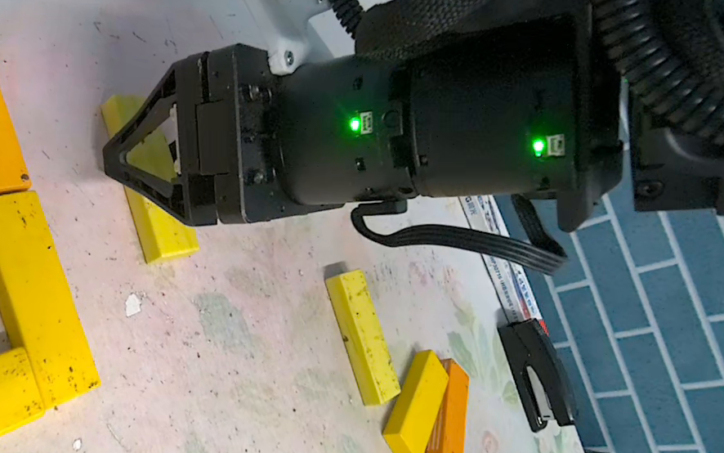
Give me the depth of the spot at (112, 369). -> Roughly 9.7 inches.
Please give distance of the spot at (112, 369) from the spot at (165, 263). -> Roughly 2.6 inches.
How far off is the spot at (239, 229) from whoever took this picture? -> Roughly 13.8 inches.
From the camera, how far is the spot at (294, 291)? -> Roughly 15.0 inches.
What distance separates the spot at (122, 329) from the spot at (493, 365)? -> Roughly 16.7 inches.
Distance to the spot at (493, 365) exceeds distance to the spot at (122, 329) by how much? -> Roughly 13.4 inches.
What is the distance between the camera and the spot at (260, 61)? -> Roughly 8.6 inches.
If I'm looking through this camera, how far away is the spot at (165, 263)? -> Roughly 11.5 inches.
